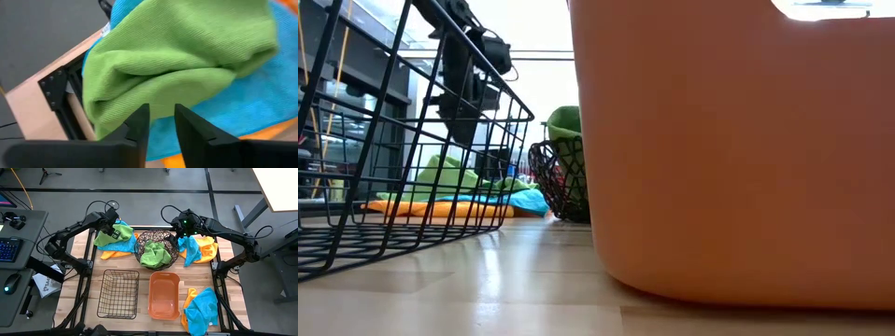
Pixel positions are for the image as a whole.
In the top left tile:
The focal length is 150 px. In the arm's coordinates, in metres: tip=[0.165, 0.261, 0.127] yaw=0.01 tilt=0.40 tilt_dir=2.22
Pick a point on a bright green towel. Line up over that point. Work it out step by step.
Bright green towel: at (177, 56)
Spot straight below the gripper: (172, 101)
Gap right in the image: about 0.005 m
Gap up in the image: about 0.049 m
Image right, in the arm's axes = (cos(yaw), sin(yaw)) = (cos(0.01), sin(0.01)) = (1.000, 0.010)
Image up, in the arm's axes = (-sin(yaw), cos(yaw)) = (-0.010, 1.000)
Move = gap right * image right + gap up * image up = 0.005 * (1.000, 0.010) + 0.049 * (-0.010, 1.000) = (0.005, 0.049) m
Target = tip + move = (0.165, 0.261) + (0.005, 0.049) = (0.170, 0.310) m
Length of the move = sqrt(0.005^2 + 0.049^2) = 0.049 m
Lined up already (within 0.02 m)? 0.049 >= 0.02, so no
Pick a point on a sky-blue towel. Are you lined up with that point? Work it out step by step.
Sky-blue towel: at (261, 103)
Spot straight below the gripper: (172, 101)
Gap right in the image: about 0.107 m
Gap up in the image: about -0.008 m
Image right, in the arm's axes = (cos(yaw), sin(yaw)) = (cos(0.01), sin(0.01)) = (1.000, 0.010)
Image up, in the arm's axes = (-sin(yaw), cos(yaw)) = (-0.010, 1.000)
Move = gap right * image right + gap up * image up = 0.107 * (1.000, 0.010) + (-0.008) * (-0.010, 1.000) = (0.107, -0.007) m
Target = tip + move = (0.165, 0.261) + (0.107, -0.007) = (0.272, 0.254) m
Length of the move = sqrt(0.107^2 + (-0.007)^2) = 0.107 m
Lined up (within 0.02 m)? 0.107 >= 0.02, so no
